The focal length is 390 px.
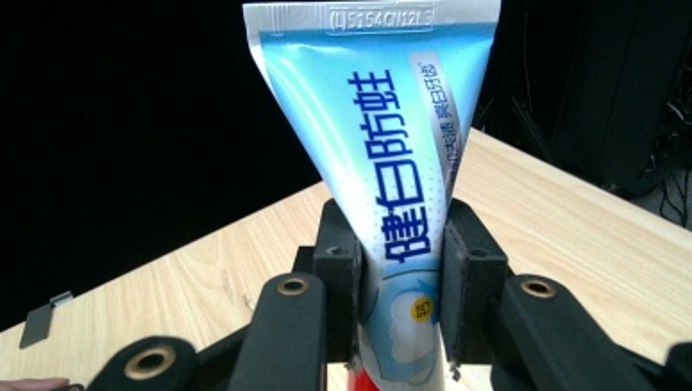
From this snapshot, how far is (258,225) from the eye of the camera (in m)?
0.42

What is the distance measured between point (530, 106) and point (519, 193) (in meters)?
1.06

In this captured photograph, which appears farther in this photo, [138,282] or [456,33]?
[138,282]

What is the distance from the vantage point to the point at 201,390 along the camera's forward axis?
2.44 inches

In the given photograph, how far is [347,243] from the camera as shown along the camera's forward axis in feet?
0.26

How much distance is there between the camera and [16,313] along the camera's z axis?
0.57m

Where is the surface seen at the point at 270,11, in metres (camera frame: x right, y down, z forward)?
(-0.016, -0.039, 0.082)

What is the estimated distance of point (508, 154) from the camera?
1.444 feet

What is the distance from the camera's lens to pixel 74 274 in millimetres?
597

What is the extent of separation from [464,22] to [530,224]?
1.001 ft

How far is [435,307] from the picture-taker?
0.09 meters

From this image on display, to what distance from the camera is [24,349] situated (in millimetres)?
350

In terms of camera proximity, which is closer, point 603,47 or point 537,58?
point 603,47

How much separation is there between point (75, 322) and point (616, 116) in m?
1.33

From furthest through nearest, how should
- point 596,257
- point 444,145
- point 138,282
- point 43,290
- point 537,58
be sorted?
point 537,58 → point 43,290 → point 138,282 → point 596,257 → point 444,145

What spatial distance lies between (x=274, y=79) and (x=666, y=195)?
1.51 metres

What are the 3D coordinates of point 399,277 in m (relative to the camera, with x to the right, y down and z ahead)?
(0.012, 0.018, 0.083)

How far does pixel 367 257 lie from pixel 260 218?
0.36m

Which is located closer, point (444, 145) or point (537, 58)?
point (444, 145)

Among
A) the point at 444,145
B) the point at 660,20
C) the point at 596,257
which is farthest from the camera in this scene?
the point at 660,20

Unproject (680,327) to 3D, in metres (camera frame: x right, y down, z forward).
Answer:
(0.225, 0.089, 0.254)

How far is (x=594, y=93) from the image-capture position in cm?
113.4

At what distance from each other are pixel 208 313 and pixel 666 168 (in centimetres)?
141.3
